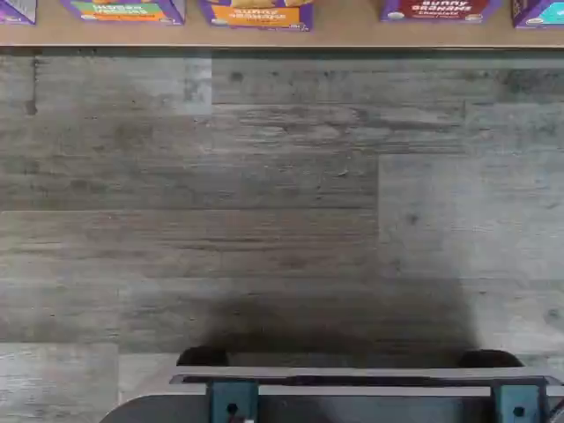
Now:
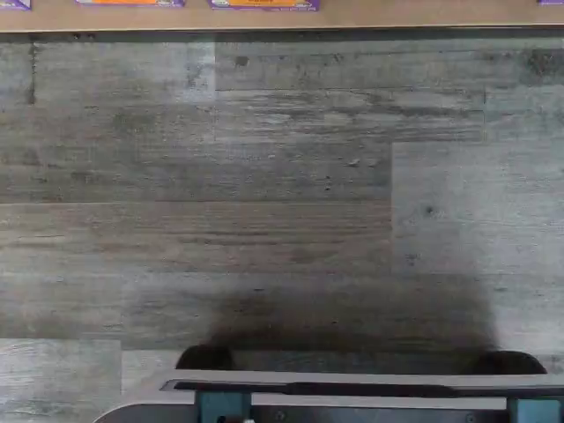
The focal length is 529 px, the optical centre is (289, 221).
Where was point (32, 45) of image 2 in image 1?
[34, 58]
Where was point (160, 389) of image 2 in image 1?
[169, 382]
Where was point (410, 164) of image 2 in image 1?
[396, 175]
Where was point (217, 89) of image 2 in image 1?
[213, 103]
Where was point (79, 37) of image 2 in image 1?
[81, 51]
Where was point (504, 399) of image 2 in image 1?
[488, 388]
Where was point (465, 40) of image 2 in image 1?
[446, 60]
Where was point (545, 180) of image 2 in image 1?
[520, 190]
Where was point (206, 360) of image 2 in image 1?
[205, 361]
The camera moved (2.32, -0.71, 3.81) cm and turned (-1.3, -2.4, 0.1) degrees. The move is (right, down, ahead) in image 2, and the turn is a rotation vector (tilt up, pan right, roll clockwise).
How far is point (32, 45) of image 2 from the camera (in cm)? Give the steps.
Match in image 1: (34, 58)
Lens distortion: small
Corrected for the turn = (34, 58) rotated by (1.3, 2.4, -0.1) degrees = (59, 48)
Parallax in x = 59 − 32 = 27 px
Pixels from centre = 59 − 289 = -230 px
Depth = (focal length × move right − pixels from centre × move ahead) / parallax = (529 × 2.32 − (-230) × 3.81) / 27 = (1227.28 − (-876.3)) / 27 = 2103.58 / 27 = 77.9 cm
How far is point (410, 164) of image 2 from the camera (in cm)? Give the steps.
Match in image 1: (396, 175)
Lens distortion: small
Corrected for the turn = (396, 175) rotated by (1.3, 2.4, -0.1) degrees = (419, 162)
Parallax in x = 419 − 410 = 9 px, too small to triangulate
Depth ≈ 74.1 cm
